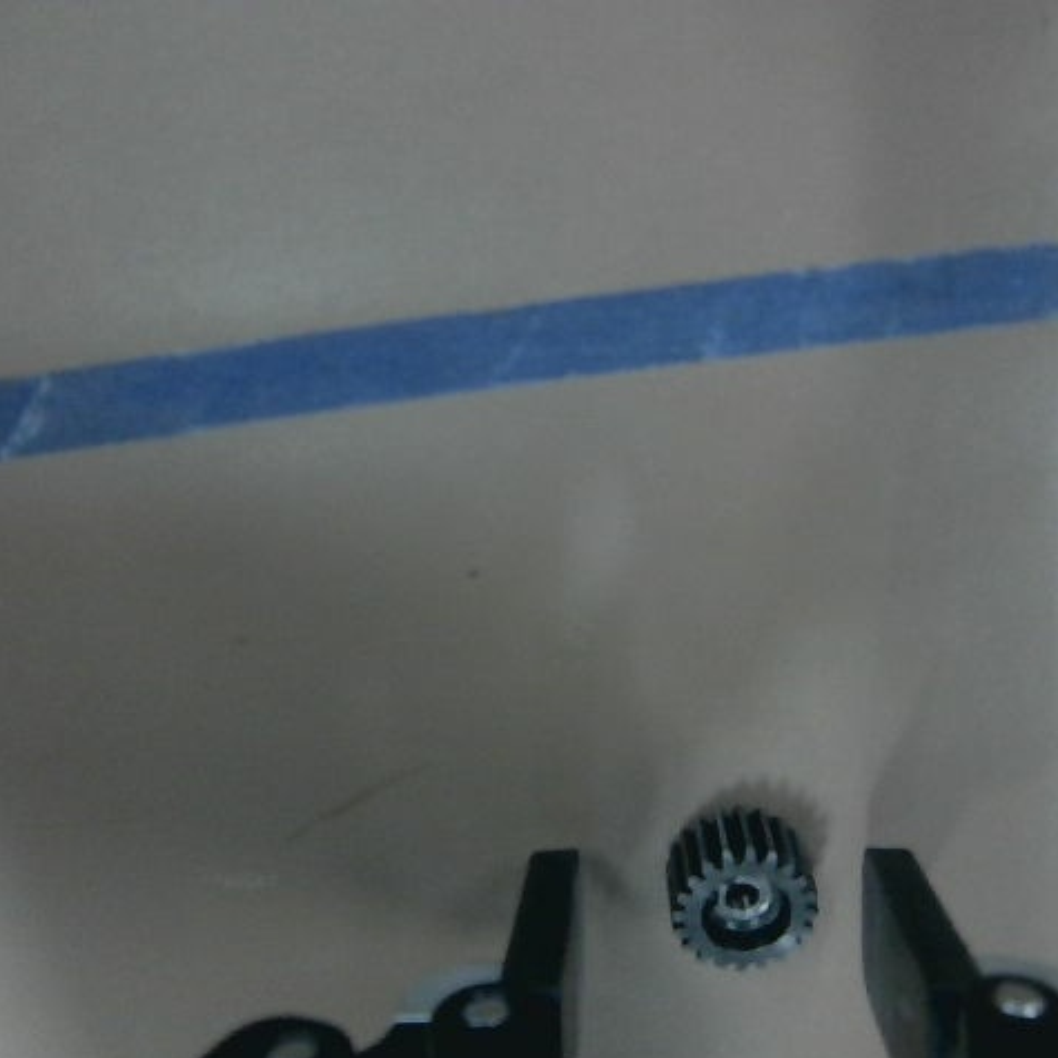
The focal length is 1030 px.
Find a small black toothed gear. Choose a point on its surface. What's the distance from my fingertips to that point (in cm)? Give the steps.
Where the fingertips would meet: at (720, 909), depth ≈ 16.0 cm
Small black toothed gear: at (740, 885), depth ≈ 15.5 cm
Forward = object depth - fingertip depth = 15.5 - 16.0 = -0.5 cm
Right of the fingertips ≈ 0.3 cm
Down from the fingertips ≈ -0.5 cm
Straight-line distance = sqrt(forward^2 + right^2 + down^2) = sqrt((-0.5)^2 + 0.3^2 + (-0.5)^2) = 0.8 cm
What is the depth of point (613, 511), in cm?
14.0
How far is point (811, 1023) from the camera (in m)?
0.17
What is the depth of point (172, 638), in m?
0.14
